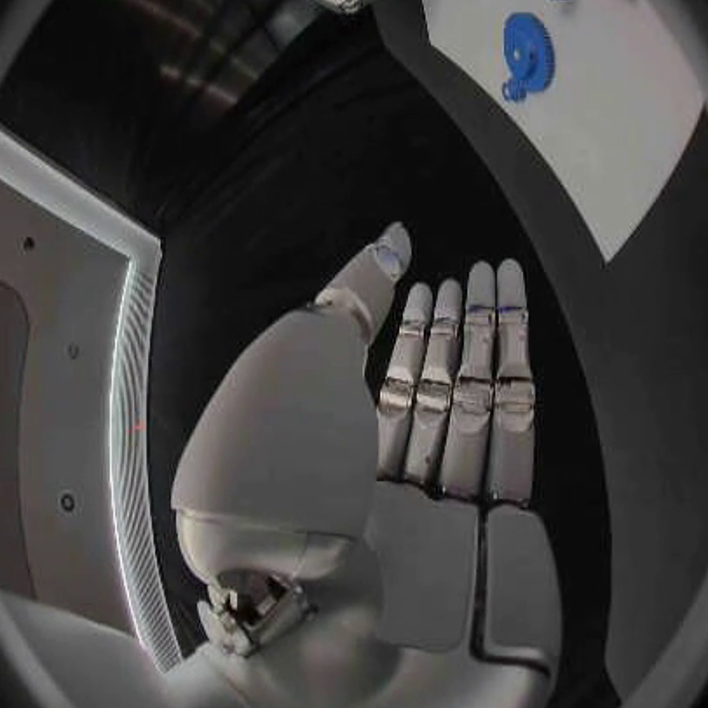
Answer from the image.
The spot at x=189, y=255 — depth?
117.4 cm
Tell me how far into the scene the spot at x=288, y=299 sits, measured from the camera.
82.0 cm
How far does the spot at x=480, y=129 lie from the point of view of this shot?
27.3 cm
